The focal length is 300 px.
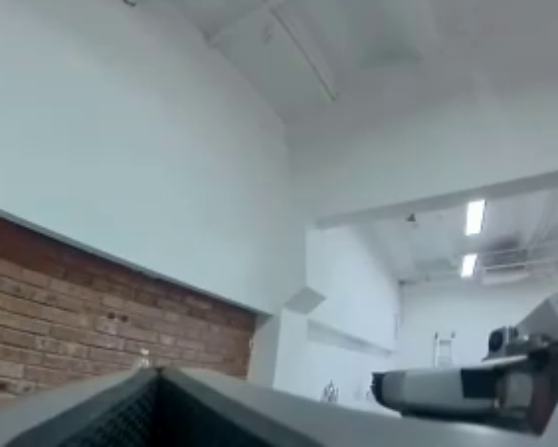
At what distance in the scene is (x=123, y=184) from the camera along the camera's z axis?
1041 mm

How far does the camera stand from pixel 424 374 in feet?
0.608

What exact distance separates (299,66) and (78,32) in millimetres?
1554

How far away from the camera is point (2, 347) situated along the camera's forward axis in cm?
62.9

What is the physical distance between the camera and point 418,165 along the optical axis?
197.2 centimetres

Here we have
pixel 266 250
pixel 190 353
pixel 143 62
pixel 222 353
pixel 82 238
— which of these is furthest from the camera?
pixel 266 250

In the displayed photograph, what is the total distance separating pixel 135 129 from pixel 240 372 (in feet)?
4.987

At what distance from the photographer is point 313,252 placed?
207.8 centimetres

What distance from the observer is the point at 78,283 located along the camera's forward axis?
0.920m

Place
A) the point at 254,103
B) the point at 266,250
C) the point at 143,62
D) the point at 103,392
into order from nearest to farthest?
the point at 103,392, the point at 143,62, the point at 266,250, the point at 254,103

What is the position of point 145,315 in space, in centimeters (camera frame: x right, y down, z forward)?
(-56.4, 41.5, 118.2)

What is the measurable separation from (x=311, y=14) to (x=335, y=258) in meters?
2.073

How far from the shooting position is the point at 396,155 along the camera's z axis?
206.6 cm

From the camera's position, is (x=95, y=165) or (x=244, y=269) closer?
(x=95, y=165)

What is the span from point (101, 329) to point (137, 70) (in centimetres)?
119.1

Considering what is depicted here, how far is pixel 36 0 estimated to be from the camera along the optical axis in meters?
0.762

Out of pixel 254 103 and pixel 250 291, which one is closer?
pixel 250 291

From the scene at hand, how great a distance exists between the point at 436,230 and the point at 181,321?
4.082m

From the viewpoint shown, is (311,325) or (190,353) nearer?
(190,353)

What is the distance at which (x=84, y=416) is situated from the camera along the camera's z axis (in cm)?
5.9

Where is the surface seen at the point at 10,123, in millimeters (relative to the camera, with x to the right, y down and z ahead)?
(-817, -344, 660)

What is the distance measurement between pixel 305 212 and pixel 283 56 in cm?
110.5

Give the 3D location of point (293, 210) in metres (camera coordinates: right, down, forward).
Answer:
(0.109, -0.093, 2.257)
